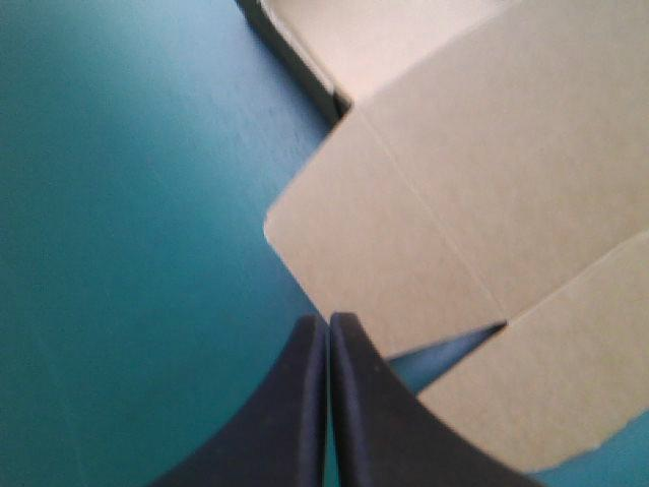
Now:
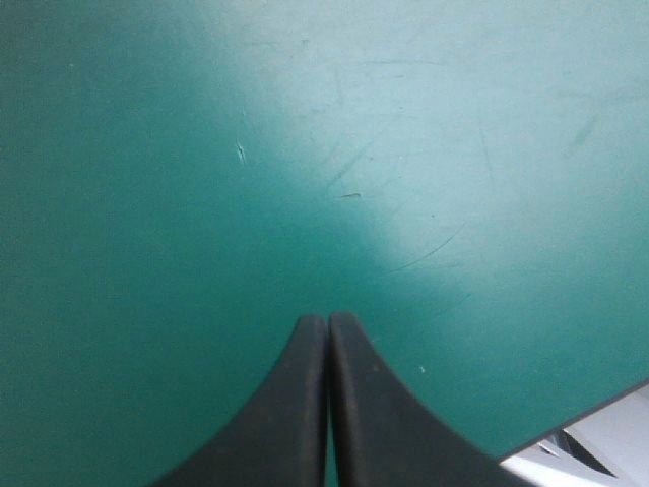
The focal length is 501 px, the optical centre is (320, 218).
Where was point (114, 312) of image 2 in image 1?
out of view
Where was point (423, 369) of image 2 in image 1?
out of view
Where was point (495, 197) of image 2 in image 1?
hidden
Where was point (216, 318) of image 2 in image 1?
out of view
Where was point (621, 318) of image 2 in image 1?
out of view
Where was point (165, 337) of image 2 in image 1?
out of view
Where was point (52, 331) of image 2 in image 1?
out of view
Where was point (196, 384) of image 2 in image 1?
out of view
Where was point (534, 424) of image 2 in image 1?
out of view
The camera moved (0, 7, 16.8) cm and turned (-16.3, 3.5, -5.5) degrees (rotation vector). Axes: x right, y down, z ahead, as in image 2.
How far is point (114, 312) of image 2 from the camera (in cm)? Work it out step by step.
In image 1: out of view, so can't triangulate
Depth ≈ 21.6 cm
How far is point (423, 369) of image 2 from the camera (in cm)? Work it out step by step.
In image 1: out of view, so can't triangulate
Depth ≈ 20.9 cm
